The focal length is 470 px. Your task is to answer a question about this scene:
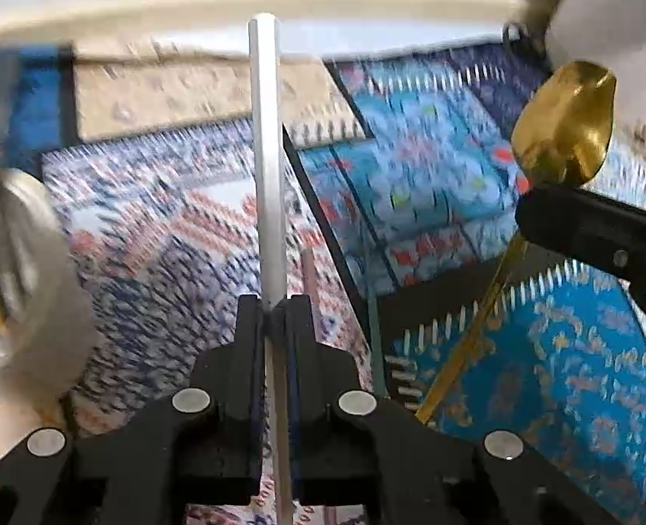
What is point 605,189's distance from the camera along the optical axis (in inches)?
15.41

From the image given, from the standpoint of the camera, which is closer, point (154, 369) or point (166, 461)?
point (166, 461)

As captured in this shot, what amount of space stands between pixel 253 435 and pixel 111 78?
0.326 metres

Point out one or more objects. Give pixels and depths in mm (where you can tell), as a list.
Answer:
- white utensil cup (47, 328): 152 mm
- white chopstick (266, 128)
- reddish chopstick (308, 278): 280 mm

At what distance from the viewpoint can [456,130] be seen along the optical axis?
375 millimetres

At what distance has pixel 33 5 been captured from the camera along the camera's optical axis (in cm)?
26.9

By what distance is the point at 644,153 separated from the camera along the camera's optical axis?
1.260 ft

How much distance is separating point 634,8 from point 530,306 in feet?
0.929

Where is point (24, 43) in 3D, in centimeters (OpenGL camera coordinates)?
(-22.7, 16.1, -27.6)

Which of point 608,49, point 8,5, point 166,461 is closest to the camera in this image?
point 166,461

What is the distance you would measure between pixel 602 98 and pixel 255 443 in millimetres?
137

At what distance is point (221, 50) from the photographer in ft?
1.101

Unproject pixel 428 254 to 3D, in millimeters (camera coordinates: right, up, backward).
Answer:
(70, 4, -306)

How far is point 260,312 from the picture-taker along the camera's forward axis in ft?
0.379

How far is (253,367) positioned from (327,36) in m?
0.362

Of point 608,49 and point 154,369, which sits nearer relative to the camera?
point 154,369

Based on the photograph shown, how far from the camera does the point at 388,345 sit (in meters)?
0.272

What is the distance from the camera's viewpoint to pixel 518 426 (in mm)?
266
